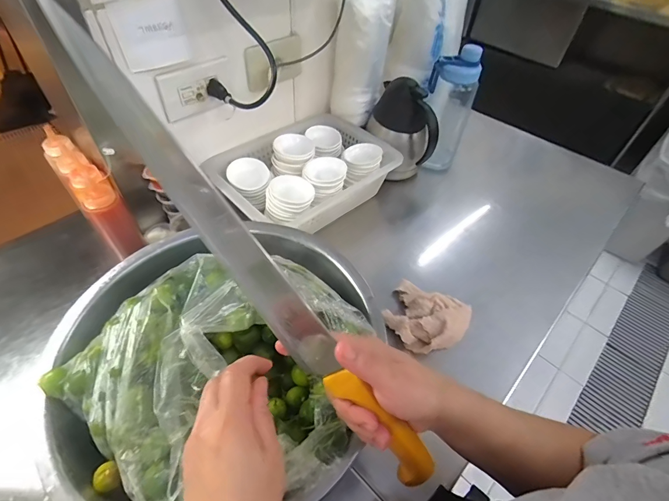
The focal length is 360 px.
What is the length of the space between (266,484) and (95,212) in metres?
0.441

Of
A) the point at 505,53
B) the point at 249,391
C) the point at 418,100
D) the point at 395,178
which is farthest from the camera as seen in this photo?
the point at 505,53

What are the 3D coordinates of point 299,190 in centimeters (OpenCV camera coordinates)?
(-5.9, -10.0, 59.8)

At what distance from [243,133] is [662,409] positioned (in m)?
1.798

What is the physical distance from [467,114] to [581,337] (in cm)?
125.4

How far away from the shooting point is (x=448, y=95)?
721mm

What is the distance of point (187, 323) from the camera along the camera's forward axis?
1.061ft

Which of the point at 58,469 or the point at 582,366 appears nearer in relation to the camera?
the point at 58,469

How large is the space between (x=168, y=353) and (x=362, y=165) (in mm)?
457

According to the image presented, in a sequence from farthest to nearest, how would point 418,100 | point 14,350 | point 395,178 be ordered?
point 395,178 > point 418,100 > point 14,350

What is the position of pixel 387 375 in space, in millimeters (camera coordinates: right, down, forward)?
(37, 88, 252)

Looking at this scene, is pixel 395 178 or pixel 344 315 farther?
pixel 395 178

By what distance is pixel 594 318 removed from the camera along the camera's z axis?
1570 millimetres

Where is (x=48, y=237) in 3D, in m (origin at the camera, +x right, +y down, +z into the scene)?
(-0.491, -0.022, 0.616)

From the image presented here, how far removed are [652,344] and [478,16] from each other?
2.108 m

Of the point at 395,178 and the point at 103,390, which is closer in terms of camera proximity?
the point at 103,390

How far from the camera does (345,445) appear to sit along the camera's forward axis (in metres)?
0.326

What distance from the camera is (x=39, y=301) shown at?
55.7cm

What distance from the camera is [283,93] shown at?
69.6cm

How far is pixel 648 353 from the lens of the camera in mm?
1464

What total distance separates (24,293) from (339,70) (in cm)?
69.4

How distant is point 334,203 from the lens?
0.623 m

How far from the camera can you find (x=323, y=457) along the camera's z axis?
313 mm
